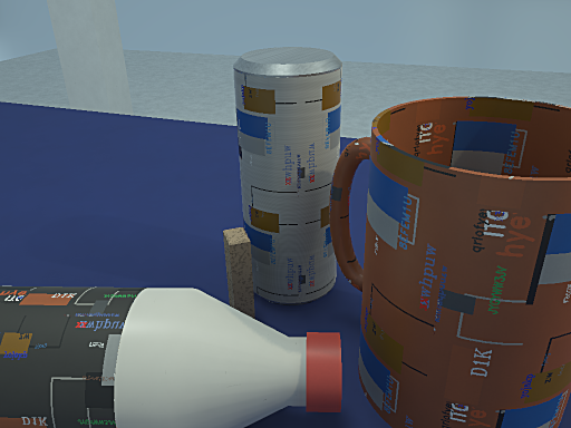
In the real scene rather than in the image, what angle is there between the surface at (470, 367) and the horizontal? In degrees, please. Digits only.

90

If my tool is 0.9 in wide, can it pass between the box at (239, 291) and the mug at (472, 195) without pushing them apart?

Yes

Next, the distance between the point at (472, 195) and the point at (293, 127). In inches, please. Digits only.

4.1

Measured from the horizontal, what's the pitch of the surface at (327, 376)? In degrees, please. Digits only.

52

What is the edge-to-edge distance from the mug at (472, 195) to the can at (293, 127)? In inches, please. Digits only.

0.2

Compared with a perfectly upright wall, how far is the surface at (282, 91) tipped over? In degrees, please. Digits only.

0

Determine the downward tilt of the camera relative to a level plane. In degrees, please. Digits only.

28

